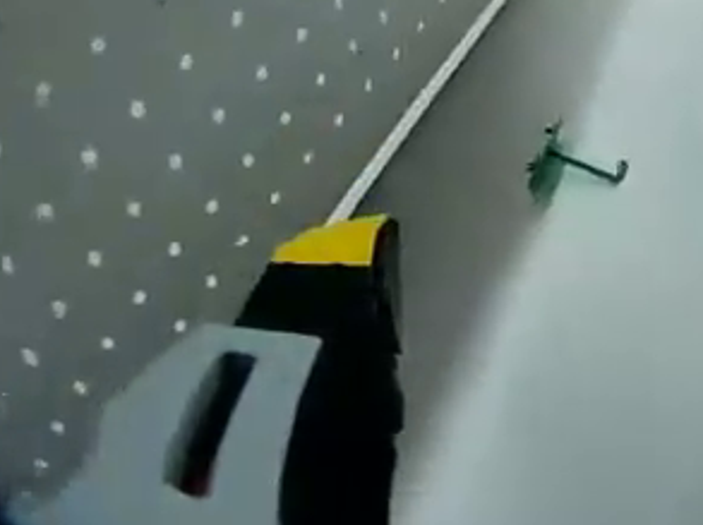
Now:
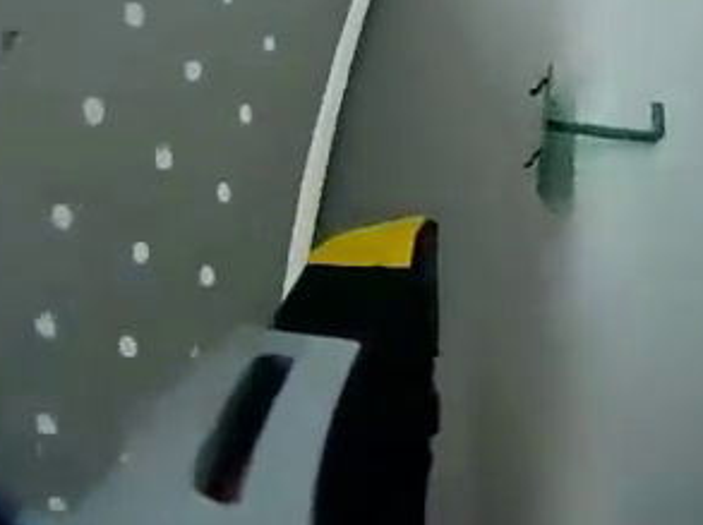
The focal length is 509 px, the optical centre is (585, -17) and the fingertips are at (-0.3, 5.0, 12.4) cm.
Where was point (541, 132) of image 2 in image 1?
[542, 156]
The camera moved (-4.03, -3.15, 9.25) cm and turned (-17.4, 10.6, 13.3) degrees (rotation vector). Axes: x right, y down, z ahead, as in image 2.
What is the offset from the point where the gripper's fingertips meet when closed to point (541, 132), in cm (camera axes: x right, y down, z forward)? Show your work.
Match in image 1: (542, 156)
Lens distortion: small
With the camera's turn undone = (542, 156) rotated by (17.4, -10.6, -13.3) degrees = (473, 14)
Parallax in y = 14 − 132 = -118 px
Pixels from centre = 14 − (-17) = 31 px
Depth = (focal length × move down − pixels from centre × move ahead) ÷ parallax = (509 × (-3.15) − 31 × 9.25) ÷ (-118) = (-1603.35 − 286.75) ÷ (-118) = -1890.1 ÷ (-118) = 16.0 cm
Right of the camera = (x − centre x) × depth ÷ focal length = (541 − 585) × 16.0 ÷ 509 = -1.4 cm
Down from the camera = (y − centre y) × depth ÷ focal length = (132 − (-17)) × 16.0 ÷ 509 = 4.7 cm
From the fingertips = (right, down, depth) − fingertips = (-1.4, 4.7, 16.0) − (-0.3, 5.0, 12.4) = (-1.1, -0.3, 3.6) cm
Would closing now pinch that exact spot? no
